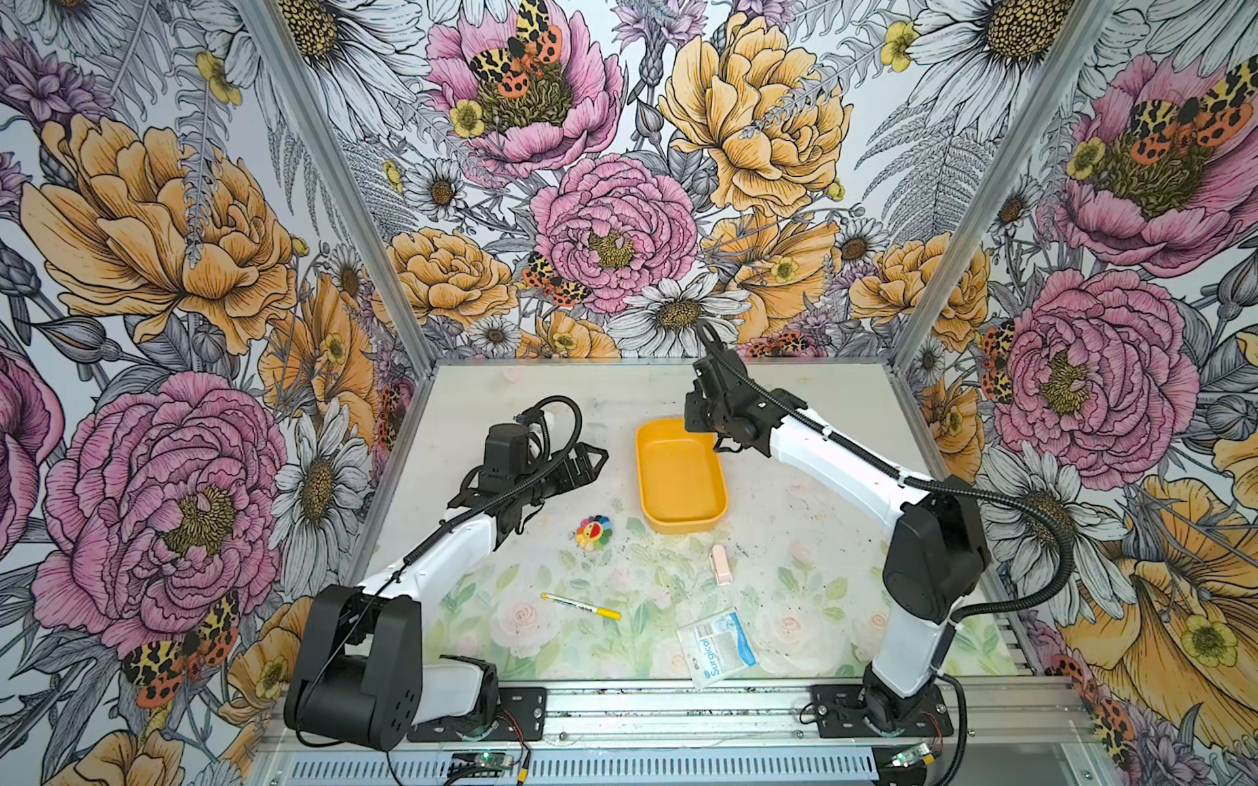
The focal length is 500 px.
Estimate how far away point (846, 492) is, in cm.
55.1
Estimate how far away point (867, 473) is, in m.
0.533
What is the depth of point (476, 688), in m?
0.643
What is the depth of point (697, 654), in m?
0.804
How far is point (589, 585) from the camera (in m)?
0.885
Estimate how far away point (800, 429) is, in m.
0.593
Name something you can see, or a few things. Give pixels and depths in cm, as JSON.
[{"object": "colourful round toy", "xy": [593, 533], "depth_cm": 93.1}, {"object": "clear blue plastic packet", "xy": [715, 646], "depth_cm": 81.2}, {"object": "pink small tube", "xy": [721, 564], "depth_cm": 88.1}]
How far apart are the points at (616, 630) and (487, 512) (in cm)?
36.0
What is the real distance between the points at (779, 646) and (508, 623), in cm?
45.6
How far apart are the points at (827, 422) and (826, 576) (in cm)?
42.6
